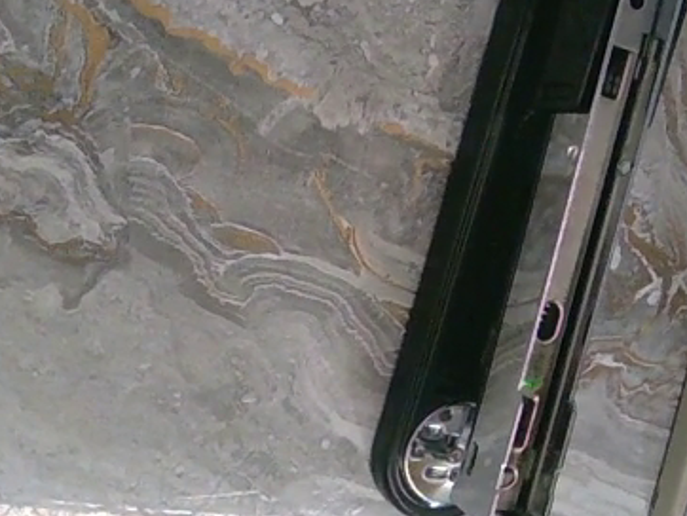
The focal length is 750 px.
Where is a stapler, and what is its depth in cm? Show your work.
Pixel: (473, 435)
Endpoints: (457, 153), (624, 199)
Size in pixels = sqrt((624 - 457)**2 + (199 - 153)**2) = 173 px
Real size ~ 3.9 cm
Distance = focal length * real size / size in pixels = 750 * 3.9 / 173 = 16.9 cm
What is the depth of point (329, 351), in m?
0.186
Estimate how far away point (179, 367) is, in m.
0.177
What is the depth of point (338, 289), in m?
0.182
